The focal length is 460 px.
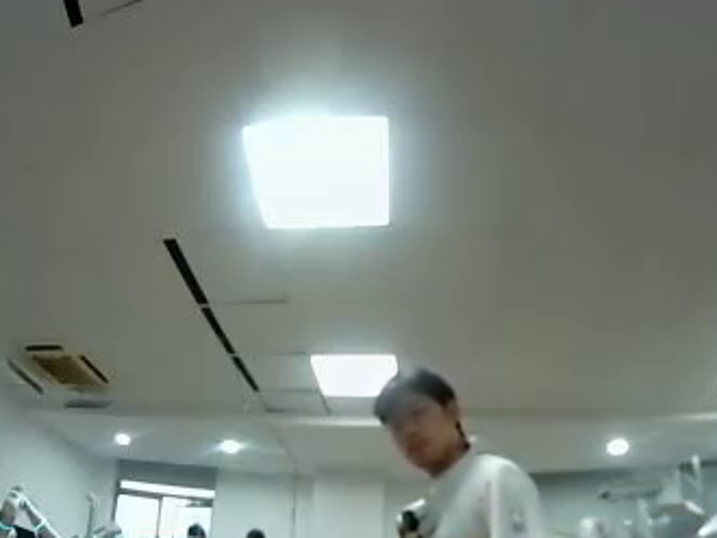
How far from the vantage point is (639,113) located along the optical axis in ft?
5.14

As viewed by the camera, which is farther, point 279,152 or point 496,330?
point 496,330

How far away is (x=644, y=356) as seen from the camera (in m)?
2.89

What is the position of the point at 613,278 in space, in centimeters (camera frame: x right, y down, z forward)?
(142.7, 0.7, 232.7)

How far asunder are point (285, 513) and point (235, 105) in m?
4.36

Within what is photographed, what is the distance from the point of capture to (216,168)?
1.99 metres

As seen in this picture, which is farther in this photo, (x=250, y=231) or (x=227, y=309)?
(x=227, y=309)

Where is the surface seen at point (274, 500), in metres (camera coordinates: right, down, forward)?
(-1.029, 2.527, 4.666)

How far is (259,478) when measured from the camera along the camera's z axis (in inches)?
191.23

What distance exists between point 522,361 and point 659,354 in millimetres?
1090

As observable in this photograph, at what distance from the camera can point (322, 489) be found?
465.4 centimetres

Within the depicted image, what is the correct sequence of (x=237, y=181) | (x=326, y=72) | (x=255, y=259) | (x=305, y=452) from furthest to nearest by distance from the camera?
(x=305, y=452)
(x=255, y=259)
(x=237, y=181)
(x=326, y=72)

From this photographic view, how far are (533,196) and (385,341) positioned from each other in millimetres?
1422

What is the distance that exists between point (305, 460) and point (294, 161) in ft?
11.81

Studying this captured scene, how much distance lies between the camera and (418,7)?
4.642ft

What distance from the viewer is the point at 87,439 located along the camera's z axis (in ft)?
14.87

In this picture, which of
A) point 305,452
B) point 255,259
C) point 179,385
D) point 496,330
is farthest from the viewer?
point 305,452

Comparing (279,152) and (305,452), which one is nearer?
(279,152)

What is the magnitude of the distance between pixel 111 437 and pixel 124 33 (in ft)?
14.37

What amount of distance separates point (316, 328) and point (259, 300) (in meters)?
0.42

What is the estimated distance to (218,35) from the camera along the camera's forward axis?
151.9cm

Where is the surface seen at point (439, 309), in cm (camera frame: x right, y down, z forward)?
(47.8, 23.5, 267.5)

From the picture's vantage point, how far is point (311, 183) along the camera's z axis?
1.97 m
